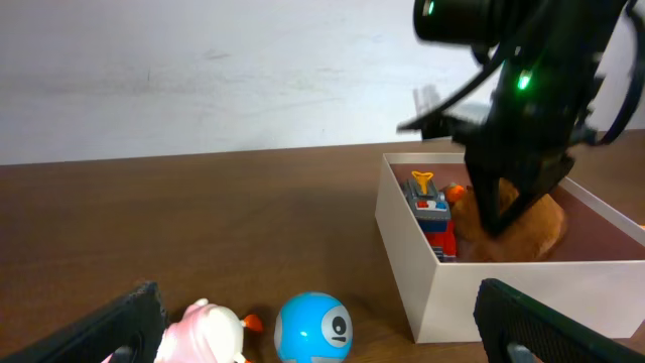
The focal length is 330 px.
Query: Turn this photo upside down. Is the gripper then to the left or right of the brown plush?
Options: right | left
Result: right
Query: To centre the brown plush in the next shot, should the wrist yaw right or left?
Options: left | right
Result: right
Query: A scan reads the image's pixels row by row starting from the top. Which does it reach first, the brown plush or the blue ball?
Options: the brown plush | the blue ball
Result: the brown plush
